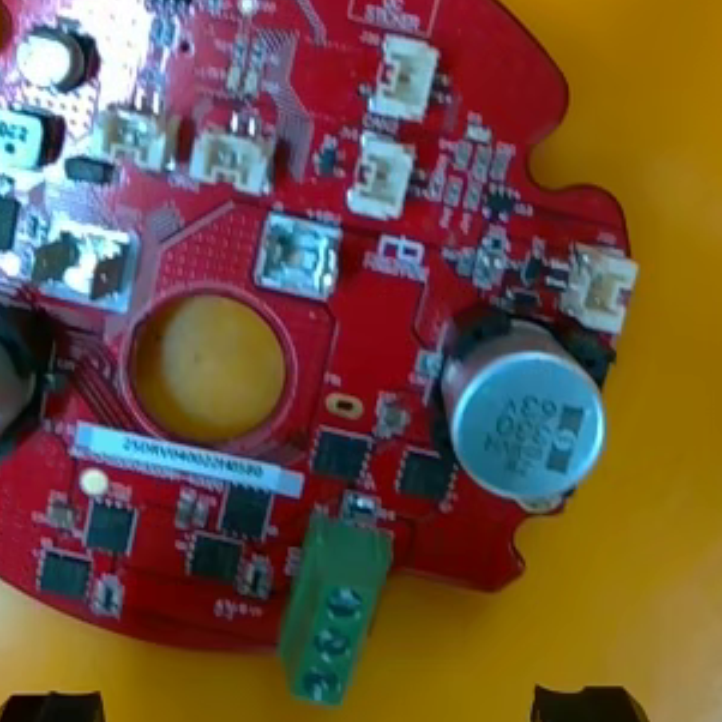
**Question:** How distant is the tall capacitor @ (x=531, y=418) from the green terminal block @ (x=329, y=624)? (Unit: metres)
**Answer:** Around 0.032 m.

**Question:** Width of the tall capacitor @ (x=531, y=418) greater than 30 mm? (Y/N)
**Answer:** N

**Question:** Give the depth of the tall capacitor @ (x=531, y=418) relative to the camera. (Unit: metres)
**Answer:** 0.094 m from the camera.

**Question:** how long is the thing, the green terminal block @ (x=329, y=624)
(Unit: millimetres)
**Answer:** Somewhere around 20 mm.

